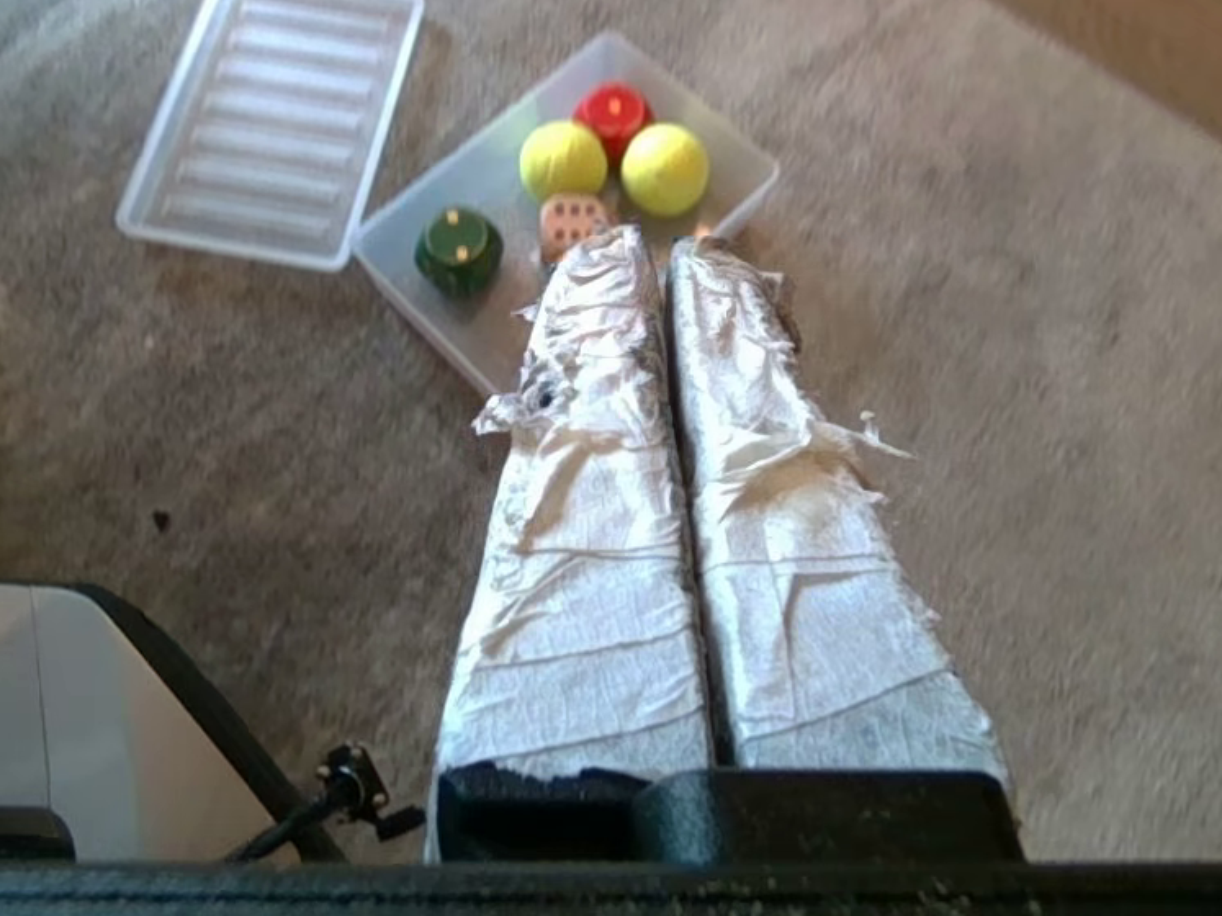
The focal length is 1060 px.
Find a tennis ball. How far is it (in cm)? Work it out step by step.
Location: (668, 157)
Edge pixels: (645, 211), (685, 129)
Apparent size = √((685 − 645)² + (211 − 129)²) = 91 px
Physical size ≈ 6.7 cm
Distance from the camera = focal length × physical size ÷ apparent size = 1060 × 6.7 ÷ 91 = 78.0 cm
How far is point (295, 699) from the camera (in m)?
0.681
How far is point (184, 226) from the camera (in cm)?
80.9
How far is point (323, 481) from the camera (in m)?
0.737
